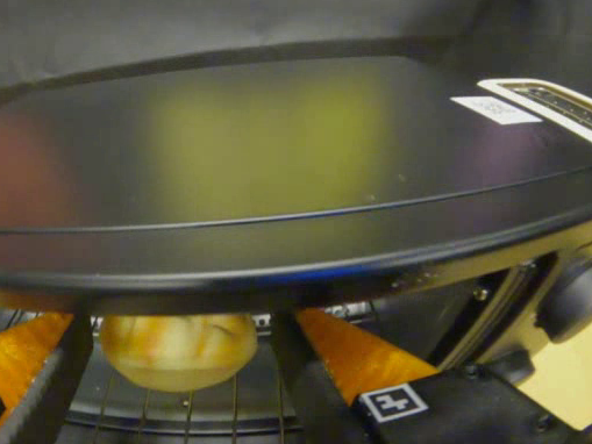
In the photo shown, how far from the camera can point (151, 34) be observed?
0.38 metres

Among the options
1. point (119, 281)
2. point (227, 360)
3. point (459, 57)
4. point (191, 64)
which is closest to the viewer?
point (119, 281)

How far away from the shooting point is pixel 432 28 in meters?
0.46

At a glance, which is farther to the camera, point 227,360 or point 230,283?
point 227,360

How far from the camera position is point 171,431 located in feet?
0.61

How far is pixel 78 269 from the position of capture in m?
0.07

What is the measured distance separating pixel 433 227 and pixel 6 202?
116 millimetres

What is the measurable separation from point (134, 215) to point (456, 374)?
101mm

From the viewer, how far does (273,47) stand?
0.42 m

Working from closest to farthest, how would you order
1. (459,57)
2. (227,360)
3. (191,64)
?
(227,360)
(191,64)
(459,57)

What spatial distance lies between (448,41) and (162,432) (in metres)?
0.61

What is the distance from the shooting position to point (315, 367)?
11.0cm

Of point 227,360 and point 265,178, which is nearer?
point 265,178

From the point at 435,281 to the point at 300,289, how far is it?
32 mm

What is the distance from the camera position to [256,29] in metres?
0.41

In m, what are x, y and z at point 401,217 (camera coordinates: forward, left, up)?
(0.086, -0.025, 0.000)

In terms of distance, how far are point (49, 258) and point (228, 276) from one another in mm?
41

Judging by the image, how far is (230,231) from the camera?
8.2cm

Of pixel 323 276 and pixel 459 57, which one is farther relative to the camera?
pixel 459 57

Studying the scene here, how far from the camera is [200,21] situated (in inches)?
15.26

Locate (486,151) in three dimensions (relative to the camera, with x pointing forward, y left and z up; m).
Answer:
(0.113, -0.065, 0.023)

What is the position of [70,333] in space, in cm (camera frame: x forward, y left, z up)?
(11.1, 7.4, -4.8)

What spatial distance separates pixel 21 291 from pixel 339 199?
0.256 ft
